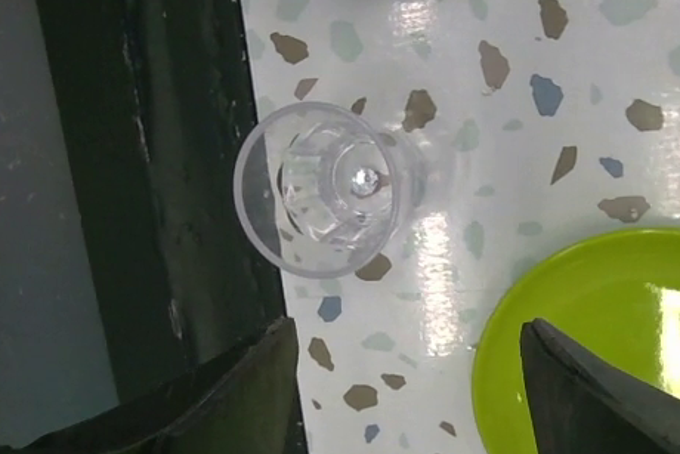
Q: How close are the fingertips to the lime plate at (660, 363), distance-wise?
A: 161 mm.
